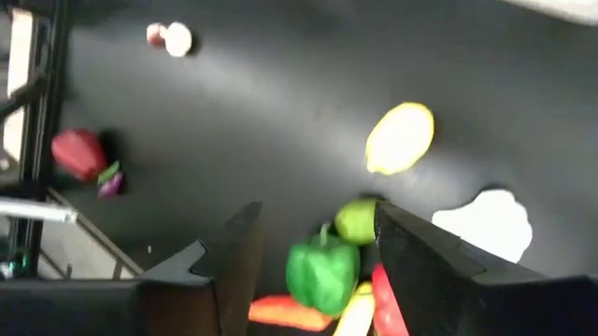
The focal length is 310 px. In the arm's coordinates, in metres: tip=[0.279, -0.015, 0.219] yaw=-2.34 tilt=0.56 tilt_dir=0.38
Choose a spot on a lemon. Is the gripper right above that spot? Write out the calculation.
Lemon: at (400, 138)
Where the gripper would land: (414, 162)
Gap right in the picture ≈ -0.012 m
Gap up in the picture ≈ 0.022 m
Picture right, in the arm's axes = (cos(yaw), sin(yaw)) = (cos(-2.34), sin(-2.34)) = (-0.696, -0.718)
Picture up, in the arm's axes = (-sin(yaw), cos(yaw)) = (0.718, -0.696)
Move = gap right × picture right + gap up × picture up = -0.012 × (-0.696, -0.718) + 0.022 × (0.718, -0.696) = (0.024, -0.007) m
Target = tip + move = (0.279, -0.015) + (0.024, -0.007) = (0.303, -0.022) m
Distance to move = √(0.024² + (-0.007)²) = 0.025 m
Lined up (within 0.02 m)? 0.025 ≥ 0.02, so no
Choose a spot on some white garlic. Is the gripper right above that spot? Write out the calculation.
White garlic: at (486, 224)
Where the gripper would land: (414, 162)
Gap right in the picture ≈ 0.058 m
Gap up in the picture ≈ -0.045 m
Picture right, in the arm's axes = (cos(yaw), sin(yaw)) = (cos(-2.34), sin(-2.34)) = (-0.696, -0.718)
Picture up, in the arm's axes = (-sin(yaw), cos(yaw)) = (0.718, -0.696)
Move = gap right × picture right + gap up × picture up = 0.058 × (-0.696, -0.718) + (-0.045) × (0.718, -0.696) = (-0.073, -0.010) m
Target = tip + move = (0.279, -0.015) + (-0.073, -0.010) = (0.206, -0.025) m
Distance to move = √((-0.073)² + (-0.010)²) = 0.074 m
Lined up (within 0.02 m)? 0.074 ≥ 0.02, so no
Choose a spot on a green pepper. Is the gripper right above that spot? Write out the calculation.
Green pepper: at (322, 271)
Where the gripper would land: (414, 162)
Gap right in the picture ≈ -0.074 m
Gap up in the picture ≈ -0.106 m
Picture right, in the arm's axes = (cos(yaw), sin(yaw)) = (cos(-2.34), sin(-2.34)) = (-0.696, -0.718)
Picture up, in the arm's axes = (-sin(yaw), cos(yaw)) = (0.718, -0.696)
Move = gap right × picture right + gap up × picture up = -0.074 × (-0.696, -0.718) + (-0.106) × (0.718, -0.696) = (-0.025, 0.127) m
Target = tip + move = (0.279, -0.015) + (-0.025, 0.127) = (0.254, 0.112) m
Distance to move = √((-0.025)² + 0.127²) = 0.129 m
Lined up (within 0.02 m)? 0.129 ≥ 0.02, so no
